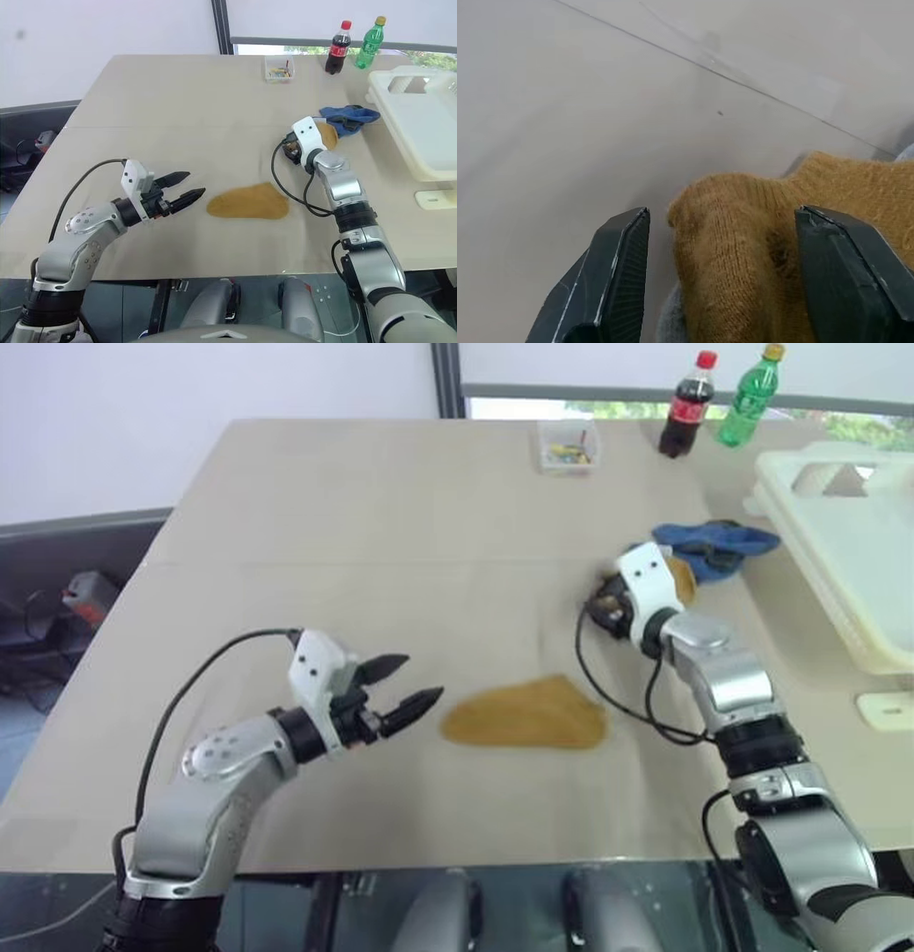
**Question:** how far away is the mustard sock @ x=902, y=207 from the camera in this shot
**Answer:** Approximately 0.102 meters.

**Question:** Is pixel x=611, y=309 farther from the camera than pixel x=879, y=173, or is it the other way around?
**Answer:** My answer is pixel x=879, y=173.

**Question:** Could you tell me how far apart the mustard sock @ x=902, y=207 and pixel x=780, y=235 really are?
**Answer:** Roughly 0.038 meters.

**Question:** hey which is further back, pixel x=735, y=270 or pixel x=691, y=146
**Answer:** That's pixel x=691, y=146.

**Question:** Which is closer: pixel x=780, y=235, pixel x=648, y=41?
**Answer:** It looks like pixel x=780, y=235 is nearer.

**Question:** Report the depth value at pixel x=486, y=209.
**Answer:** I'd estimate 0.111 meters.

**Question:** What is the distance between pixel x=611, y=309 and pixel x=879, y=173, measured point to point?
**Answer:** Estimated: 0.092 meters.

